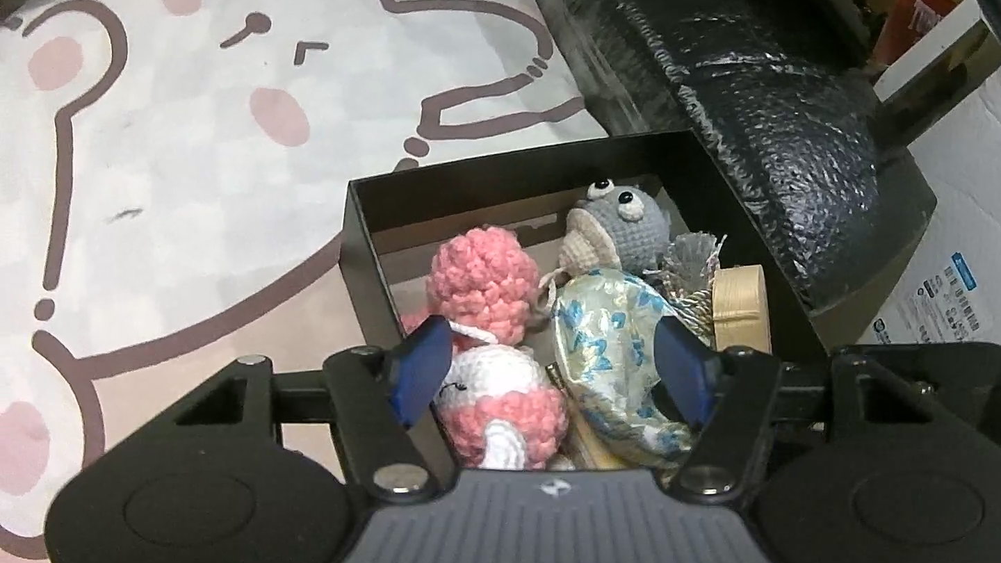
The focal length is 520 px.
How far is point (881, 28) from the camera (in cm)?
39.9
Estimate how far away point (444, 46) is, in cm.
33.8
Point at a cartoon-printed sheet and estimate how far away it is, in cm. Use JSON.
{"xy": [190, 121], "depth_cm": 23.4}
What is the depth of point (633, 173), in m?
0.309
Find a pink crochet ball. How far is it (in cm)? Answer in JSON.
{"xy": [484, 281], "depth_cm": 20.2}
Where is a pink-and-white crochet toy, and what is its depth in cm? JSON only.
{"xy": [499, 406], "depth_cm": 17.2}
